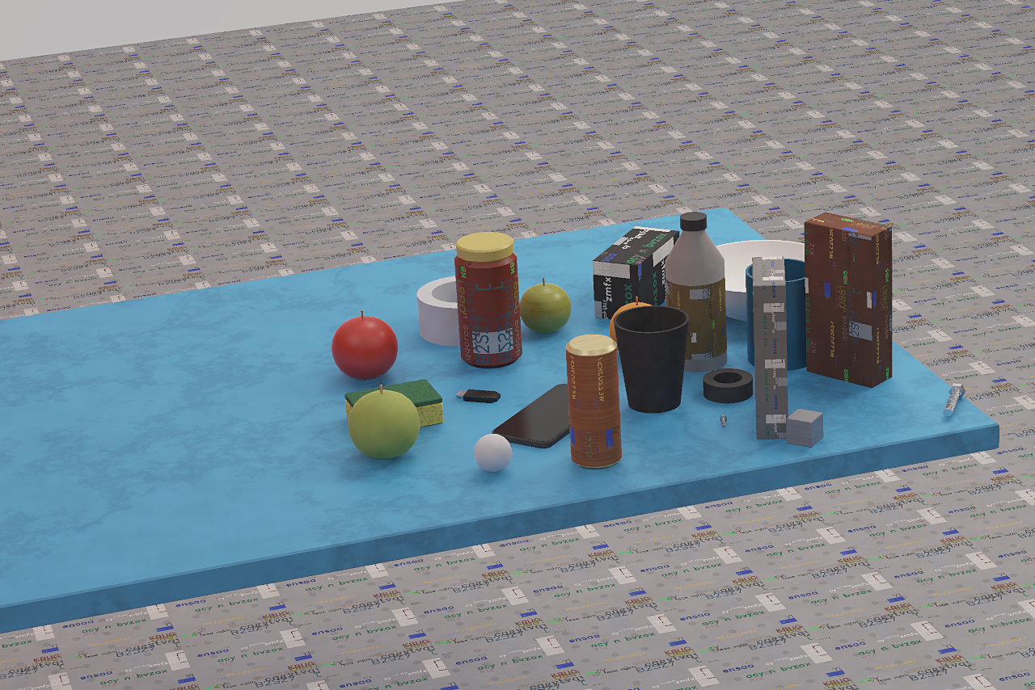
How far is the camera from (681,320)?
9.650 feet

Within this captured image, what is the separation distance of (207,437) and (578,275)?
2.013ft

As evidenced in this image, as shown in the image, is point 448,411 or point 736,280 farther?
point 736,280

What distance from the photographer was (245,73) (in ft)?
22.646

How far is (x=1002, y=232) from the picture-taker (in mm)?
5484

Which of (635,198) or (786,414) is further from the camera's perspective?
(635,198)

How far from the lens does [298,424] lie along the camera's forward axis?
9.705 feet

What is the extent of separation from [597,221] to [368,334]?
105.58 inches

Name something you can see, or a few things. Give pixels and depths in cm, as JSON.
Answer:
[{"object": "plug", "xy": [479, 396], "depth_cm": 298.6}, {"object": "box", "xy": [770, 347], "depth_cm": 281.3}]

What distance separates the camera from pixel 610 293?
3189mm

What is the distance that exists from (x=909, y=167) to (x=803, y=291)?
297.4 centimetres

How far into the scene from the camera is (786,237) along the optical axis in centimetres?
552.8

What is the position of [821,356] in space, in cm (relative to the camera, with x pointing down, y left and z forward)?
(1.3, -33.9, 299.8)

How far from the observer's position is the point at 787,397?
9.293ft

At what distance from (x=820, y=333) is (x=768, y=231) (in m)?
2.593

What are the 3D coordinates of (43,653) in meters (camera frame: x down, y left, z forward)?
(0.458, 0.705, 4.003)

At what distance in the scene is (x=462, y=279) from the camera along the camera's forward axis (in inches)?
119.89

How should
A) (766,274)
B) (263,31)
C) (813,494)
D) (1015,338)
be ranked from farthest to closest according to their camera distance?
(263,31)
(1015,338)
(813,494)
(766,274)
